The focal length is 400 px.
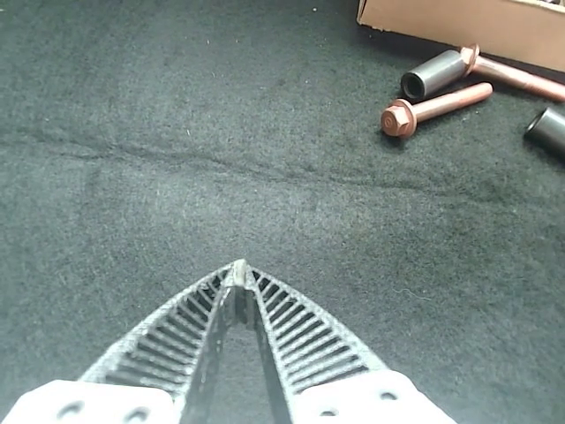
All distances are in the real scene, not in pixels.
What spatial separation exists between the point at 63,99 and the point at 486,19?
23.5 centimetres

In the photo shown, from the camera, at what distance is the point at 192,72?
0.708 ft

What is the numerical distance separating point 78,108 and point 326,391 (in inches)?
7.23

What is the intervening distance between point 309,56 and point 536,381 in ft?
0.638

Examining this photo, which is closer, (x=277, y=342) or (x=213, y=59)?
(x=277, y=342)

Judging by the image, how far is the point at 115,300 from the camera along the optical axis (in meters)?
0.162

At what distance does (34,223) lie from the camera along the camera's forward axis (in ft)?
0.564

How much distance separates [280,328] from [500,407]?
0.382 feet

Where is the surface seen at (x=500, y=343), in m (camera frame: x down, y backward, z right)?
(0.057, -0.171, 0.093)

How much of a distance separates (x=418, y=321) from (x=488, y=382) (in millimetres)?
35

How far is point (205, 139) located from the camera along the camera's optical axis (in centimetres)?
19.9

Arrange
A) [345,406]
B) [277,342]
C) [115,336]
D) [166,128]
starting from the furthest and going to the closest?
[166,128] > [115,336] > [277,342] > [345,406]

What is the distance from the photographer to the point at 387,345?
166 millimetres

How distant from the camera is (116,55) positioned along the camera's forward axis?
21.5 centimetres

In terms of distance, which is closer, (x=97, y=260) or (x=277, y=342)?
(x=277, y=342)

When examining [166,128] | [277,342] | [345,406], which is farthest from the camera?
[166,128]

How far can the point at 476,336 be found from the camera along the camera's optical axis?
0.562ft

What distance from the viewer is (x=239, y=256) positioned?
0.175m

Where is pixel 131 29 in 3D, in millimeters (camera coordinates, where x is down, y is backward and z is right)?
(-101, -224, -85)

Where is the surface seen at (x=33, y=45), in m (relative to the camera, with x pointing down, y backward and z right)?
(-0.088, -0.212, -0.133)

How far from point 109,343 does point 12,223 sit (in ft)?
0.224

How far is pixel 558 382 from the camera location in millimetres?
167

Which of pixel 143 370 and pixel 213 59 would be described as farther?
pixel 213 59
